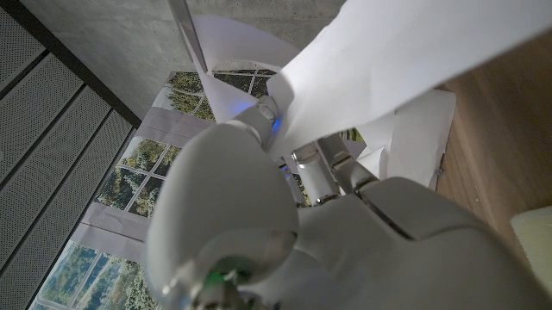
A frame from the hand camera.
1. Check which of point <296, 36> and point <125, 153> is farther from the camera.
point <296, 36>
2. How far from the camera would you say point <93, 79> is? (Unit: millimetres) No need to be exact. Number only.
1189
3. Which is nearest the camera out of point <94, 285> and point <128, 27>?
point <94, 285>
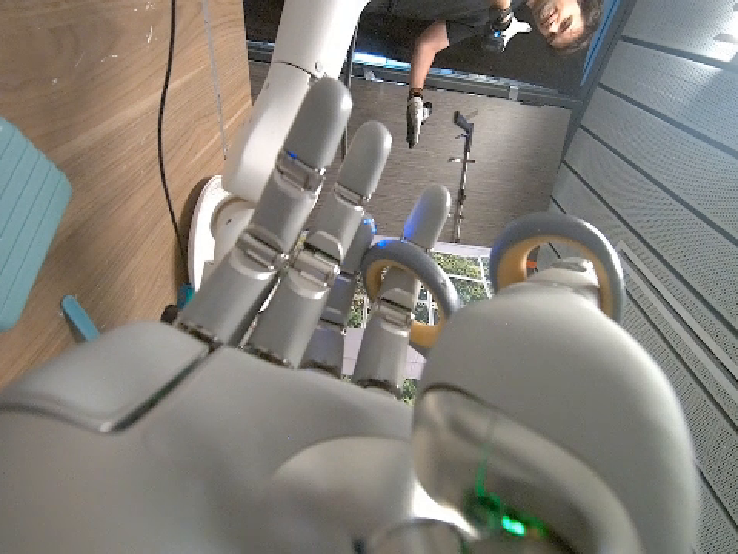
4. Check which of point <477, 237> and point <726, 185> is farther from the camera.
point <477, 237>
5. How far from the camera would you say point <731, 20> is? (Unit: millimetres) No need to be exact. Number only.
1253
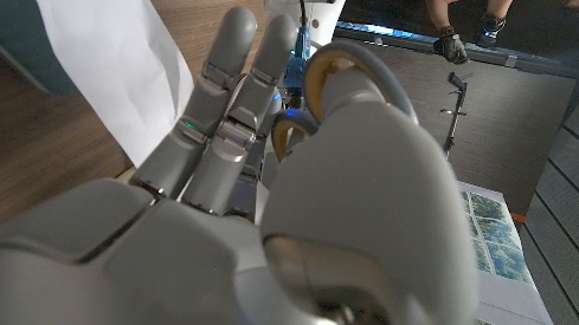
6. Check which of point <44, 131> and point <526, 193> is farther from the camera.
point <526, 193>
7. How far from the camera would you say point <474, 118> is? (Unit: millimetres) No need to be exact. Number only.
1880
